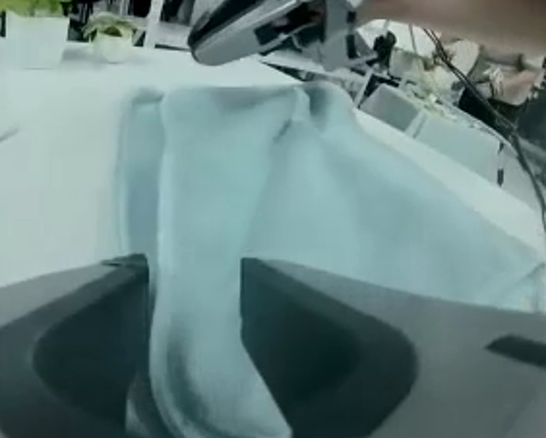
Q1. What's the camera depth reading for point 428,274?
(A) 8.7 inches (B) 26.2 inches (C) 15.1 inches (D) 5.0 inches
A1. (A)

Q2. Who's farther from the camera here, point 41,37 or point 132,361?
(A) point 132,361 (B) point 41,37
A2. (B)

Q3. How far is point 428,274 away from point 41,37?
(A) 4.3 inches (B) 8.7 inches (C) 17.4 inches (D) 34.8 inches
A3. (C)

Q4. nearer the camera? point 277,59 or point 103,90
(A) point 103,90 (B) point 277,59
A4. (A)

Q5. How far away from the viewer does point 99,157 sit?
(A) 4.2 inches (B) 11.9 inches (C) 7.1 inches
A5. (C)

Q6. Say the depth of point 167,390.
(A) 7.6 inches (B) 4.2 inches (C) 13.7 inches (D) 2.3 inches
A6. (B)

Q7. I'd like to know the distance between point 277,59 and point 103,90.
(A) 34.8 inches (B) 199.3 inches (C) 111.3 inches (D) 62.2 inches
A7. (D)

